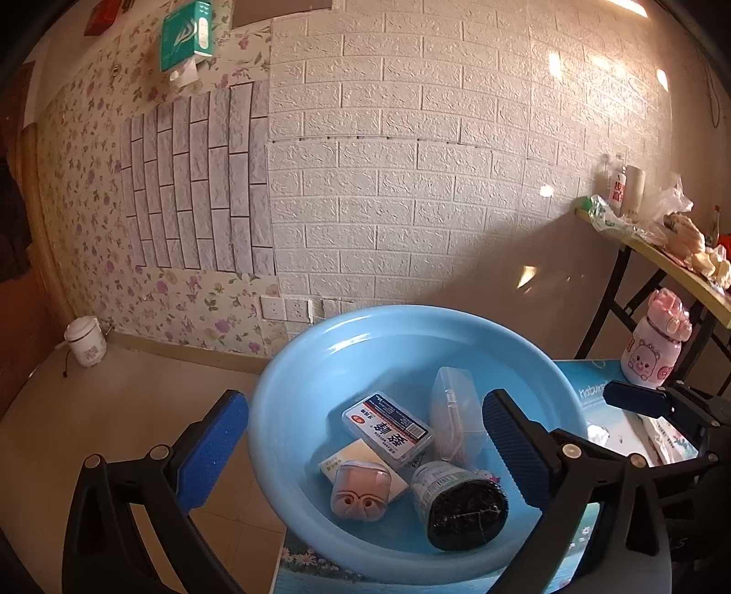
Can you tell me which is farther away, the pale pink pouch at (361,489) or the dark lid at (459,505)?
The pale pink pouch.
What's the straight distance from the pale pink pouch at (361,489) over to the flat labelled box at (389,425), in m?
0.081 metres.
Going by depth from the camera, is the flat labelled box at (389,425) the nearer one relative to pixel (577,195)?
Yep.
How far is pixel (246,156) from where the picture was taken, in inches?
25.3 inches.
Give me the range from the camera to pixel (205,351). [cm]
104.9 centimetres.
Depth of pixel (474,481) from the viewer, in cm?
12.1 centimetres.
